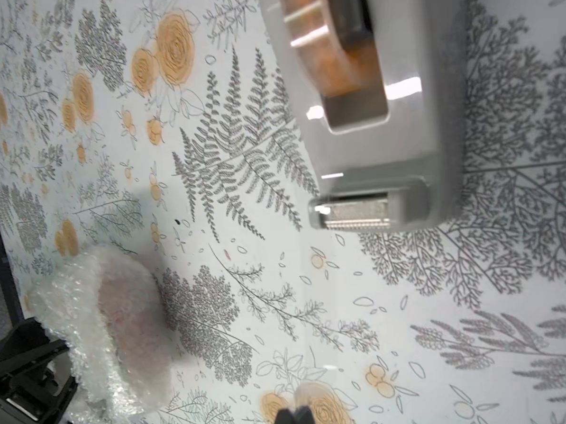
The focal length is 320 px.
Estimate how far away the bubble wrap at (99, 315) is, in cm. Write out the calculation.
Real size ≈ 11.9 cm
Opposite edges: (81, 254), (131, 417)
Size in the image = √((131 - 81)² + (417 - 254)²) = 170 px
Distance = focal length · real size / size in the image = 320 · 11.9 / 170 = 22.4 cm
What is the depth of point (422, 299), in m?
0.145
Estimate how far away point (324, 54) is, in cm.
10.0
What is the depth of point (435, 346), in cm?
14.6
